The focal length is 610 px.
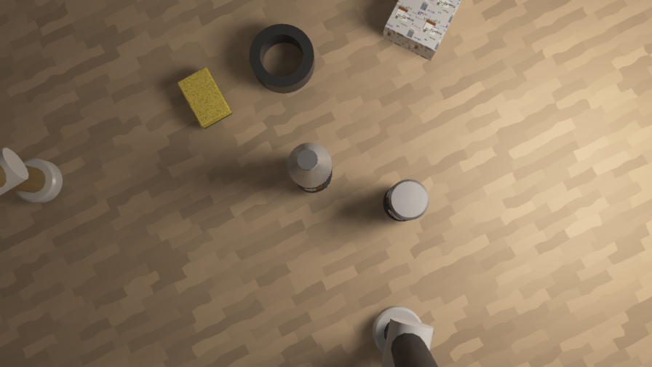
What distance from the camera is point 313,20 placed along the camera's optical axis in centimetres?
113.4

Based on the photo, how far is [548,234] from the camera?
1097mm

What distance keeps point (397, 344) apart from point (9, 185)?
0.644 m

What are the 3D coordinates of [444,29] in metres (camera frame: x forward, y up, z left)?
(1.066, 0.267, -0.207)

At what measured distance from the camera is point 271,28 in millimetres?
1085

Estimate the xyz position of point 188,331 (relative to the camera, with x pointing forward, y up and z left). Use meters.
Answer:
(1.092, -0.264, 0.244)

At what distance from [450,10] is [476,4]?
9.2cm

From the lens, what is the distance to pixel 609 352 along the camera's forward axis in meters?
1.078

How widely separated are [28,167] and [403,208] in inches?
24.91

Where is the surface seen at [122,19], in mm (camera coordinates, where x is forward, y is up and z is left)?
(1140, 305, 378)

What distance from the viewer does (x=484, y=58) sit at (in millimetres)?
1124

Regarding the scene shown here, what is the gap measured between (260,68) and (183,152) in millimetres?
210

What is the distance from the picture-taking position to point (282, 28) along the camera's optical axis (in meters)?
1.085

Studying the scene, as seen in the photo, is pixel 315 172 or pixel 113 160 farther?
pixel 113 160

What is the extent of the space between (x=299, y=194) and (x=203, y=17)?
1.228ft

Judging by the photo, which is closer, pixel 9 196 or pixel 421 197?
pixel 421 197

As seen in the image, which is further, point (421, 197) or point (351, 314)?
point (351, 314)

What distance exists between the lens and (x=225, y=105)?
1090 mm

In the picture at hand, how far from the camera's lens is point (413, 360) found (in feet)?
2.301

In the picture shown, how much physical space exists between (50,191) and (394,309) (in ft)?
2.094

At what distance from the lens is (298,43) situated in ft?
3.570
